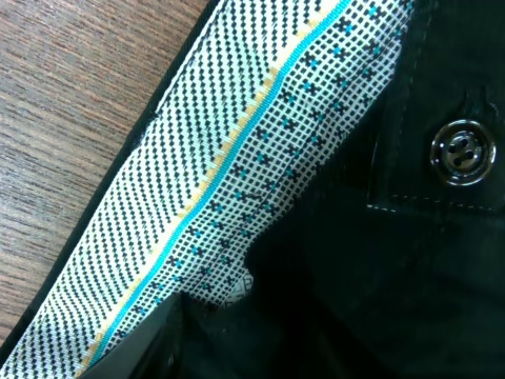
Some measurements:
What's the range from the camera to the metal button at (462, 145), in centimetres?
Looks like 8.7 centimetres.
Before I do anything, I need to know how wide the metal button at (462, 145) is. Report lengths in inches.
Something like 0.7 inches.
